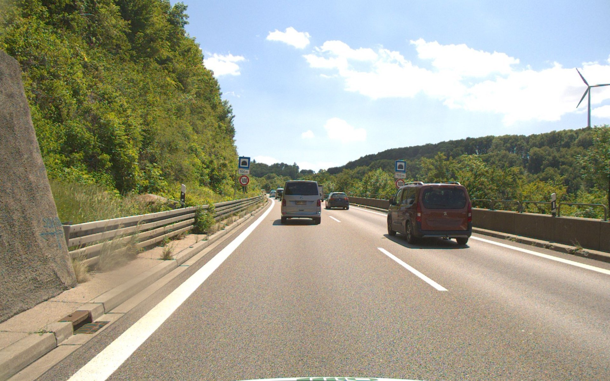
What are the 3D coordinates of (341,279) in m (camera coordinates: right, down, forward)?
(0.54, 1.51, 8.82)

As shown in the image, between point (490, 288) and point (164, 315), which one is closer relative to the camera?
point (164, 315)

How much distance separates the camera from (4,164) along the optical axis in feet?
20.0

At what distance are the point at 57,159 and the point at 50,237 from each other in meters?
8.06

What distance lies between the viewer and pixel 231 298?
7121 millimetres

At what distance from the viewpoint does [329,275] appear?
30.4 feet

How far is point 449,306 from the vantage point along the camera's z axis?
6.85 metres

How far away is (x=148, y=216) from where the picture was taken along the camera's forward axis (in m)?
11.0

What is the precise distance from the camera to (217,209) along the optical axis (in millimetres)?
20533

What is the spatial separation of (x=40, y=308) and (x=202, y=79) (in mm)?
51197

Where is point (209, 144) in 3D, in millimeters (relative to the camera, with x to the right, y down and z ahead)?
(-10674, -4385, 54602)

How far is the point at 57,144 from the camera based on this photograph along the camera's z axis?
13.3 meters

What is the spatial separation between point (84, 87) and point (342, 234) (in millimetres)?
9955

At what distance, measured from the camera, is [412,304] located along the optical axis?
6966mm

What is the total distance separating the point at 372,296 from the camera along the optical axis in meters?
7.54

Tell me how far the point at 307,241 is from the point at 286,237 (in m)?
1.41

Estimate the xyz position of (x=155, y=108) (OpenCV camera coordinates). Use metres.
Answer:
(-8.07, -3.96, 26.84)

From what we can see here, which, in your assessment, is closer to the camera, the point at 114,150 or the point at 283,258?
the point at 283,258

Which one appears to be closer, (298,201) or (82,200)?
(82,200)

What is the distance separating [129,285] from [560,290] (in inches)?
263

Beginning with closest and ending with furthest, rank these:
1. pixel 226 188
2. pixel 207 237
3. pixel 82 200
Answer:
pixel 82 200 < pixel 207 237 < pixel 226 188

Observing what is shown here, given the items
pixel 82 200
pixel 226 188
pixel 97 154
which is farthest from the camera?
pixel 226 188

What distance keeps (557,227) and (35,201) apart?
14000mm
